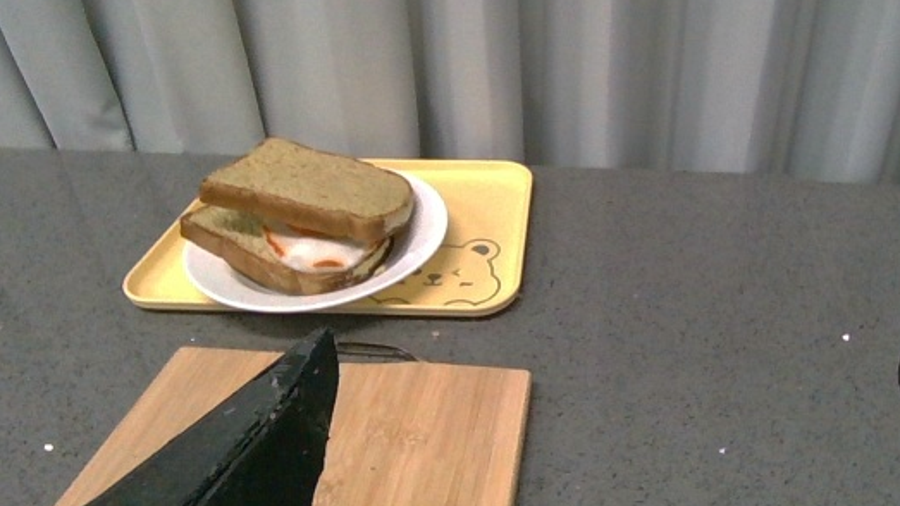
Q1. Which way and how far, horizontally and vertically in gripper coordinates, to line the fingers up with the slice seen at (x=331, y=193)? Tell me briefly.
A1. You'd move 6.8 inches left and 7.4 inches down.

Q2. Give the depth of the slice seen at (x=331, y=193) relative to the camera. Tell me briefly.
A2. That's 20.2 inches.

